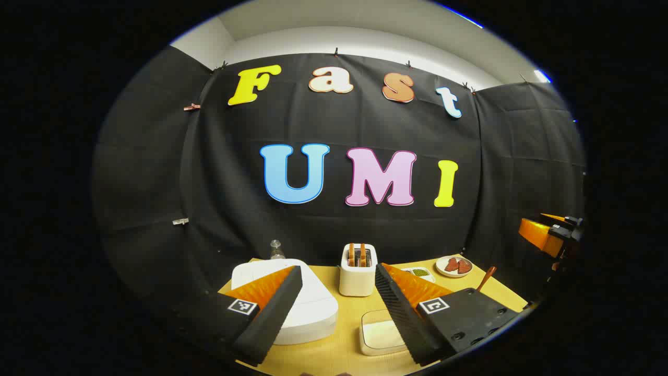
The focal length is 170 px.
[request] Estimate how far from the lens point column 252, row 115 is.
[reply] 708 mm
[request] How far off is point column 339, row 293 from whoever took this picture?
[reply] 520 mm
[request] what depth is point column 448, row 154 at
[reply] 751 mm
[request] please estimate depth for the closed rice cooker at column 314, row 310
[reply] 249 mm
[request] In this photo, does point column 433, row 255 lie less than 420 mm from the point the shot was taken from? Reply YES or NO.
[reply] NO
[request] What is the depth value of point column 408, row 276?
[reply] 104 mm
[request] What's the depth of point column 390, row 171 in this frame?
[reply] 761 mm
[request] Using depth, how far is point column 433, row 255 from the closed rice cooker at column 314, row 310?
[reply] 860 mm
